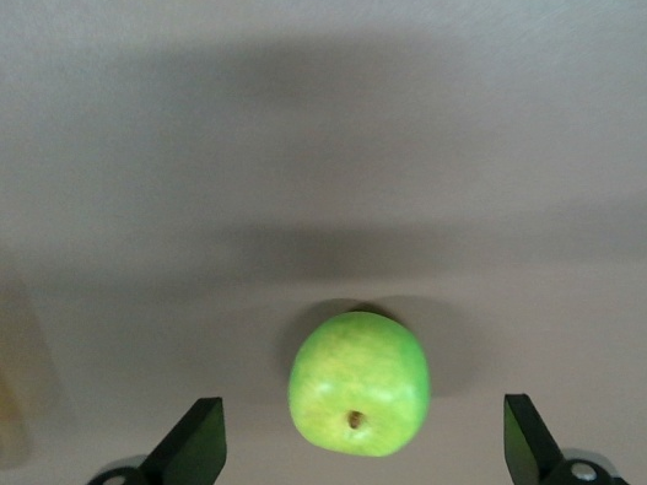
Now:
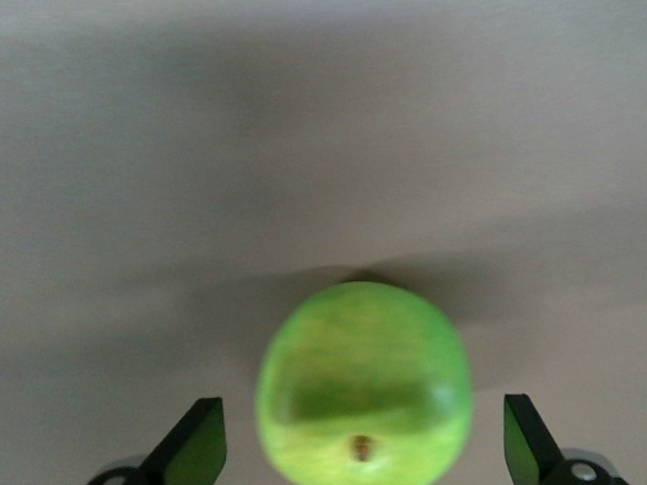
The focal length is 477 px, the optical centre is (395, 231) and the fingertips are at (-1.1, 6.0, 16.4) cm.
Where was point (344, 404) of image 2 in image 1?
[345, 389]
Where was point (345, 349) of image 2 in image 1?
[348, 355]
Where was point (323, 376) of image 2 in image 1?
[333, 370]
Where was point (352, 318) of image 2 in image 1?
[355, 336]
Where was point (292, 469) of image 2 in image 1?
[308, 430]
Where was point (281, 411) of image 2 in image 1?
[304, 390]
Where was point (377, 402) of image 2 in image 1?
[366, 390]
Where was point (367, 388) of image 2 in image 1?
[360, 380]
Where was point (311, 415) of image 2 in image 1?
[323, 395]
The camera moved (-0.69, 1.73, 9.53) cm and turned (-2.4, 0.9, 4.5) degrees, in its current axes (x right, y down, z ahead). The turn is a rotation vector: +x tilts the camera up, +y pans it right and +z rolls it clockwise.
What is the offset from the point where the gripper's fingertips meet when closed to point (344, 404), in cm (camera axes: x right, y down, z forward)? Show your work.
Match in image 1: (345, 389)
Lens distortion: small
Without the rotation = (345, 389) rotated by (2.4, -0.9, -4.5) degrees = (350, 371)
Disparity in y = 371 - 404 = -33 px
Pixels from centre = 371 - 231 = 140 px
Depth = (focal length * move down - pixels from centre * move ahead) / disparity = (477 * 1.73 - 140 * 9.53) / (-33) = (825.21 - 1334.2) / (-33) = -508.99 / (-33) = 15.4 cm
Right of the camera = (x - centre x) * depth / focal length = (344 - 395) * 15.4 / 477 = -1.6 cm
Down from the camera = (y - centre y) * depth / focal length = (404 - 231) * 15.4 / 477 = 5.6 cm
From the fingertips = (right, down, depth) - fingertips = (-1.6, 5.6, 15.4) - (-1.1, 6.0, 16.4) = (-0.5, -0.4, -1.0) cm
Would the fingertips close on that exact spot? yes
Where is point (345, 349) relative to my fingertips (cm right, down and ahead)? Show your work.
Match in image 1: (348, 355)
Lens distortion: small, but the point shifts too little to triangulate reliably
Estimated depth ~ 16.1 cm
Right of the camera = (x - centre x) * depth / focal length = (345 - 395) * 16.1 / 477 = -1.7 cm
Down from the camera = (y - centre y) * depth / focal length = (349 - 231) * 16.1 / 477 = 4.0 cm
From the fingertips = (right, down, depth) - fingertips = (-1.7, 4.0, 16.1) - (-1.1, 6.0, 16.4) = (-0.6, -2.0, -0.3) cm
Would the fingertips close on that exact spot? no
